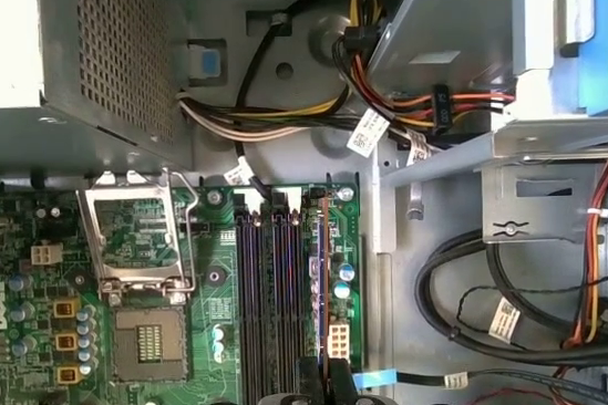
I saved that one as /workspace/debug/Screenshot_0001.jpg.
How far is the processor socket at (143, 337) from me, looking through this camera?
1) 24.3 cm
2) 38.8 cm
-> 1)
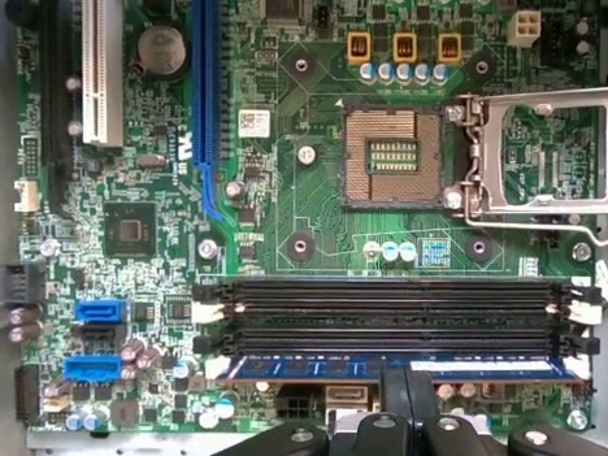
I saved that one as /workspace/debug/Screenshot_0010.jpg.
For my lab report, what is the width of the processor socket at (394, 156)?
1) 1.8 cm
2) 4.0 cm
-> 2)
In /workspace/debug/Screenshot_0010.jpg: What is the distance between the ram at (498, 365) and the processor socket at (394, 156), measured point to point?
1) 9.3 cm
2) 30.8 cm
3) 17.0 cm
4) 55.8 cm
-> 1)
